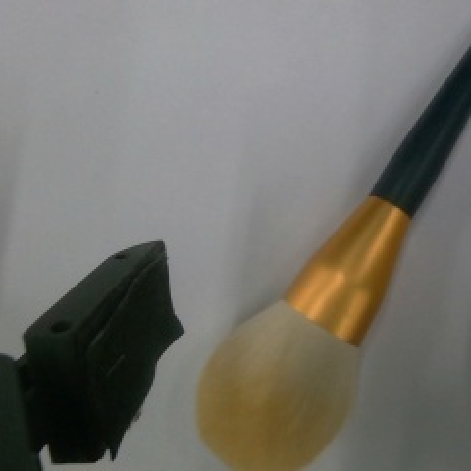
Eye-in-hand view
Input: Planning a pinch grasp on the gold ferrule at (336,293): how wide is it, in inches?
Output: Maybe 0.9in.
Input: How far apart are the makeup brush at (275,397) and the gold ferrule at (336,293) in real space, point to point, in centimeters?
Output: About 3.5cm apart.
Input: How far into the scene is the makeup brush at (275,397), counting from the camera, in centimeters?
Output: I'd say 11.8cm.
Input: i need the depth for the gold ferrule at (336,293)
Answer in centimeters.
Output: Estimated at 13.0cm.
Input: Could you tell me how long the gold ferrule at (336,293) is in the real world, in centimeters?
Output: Best guess, 4.3cm.
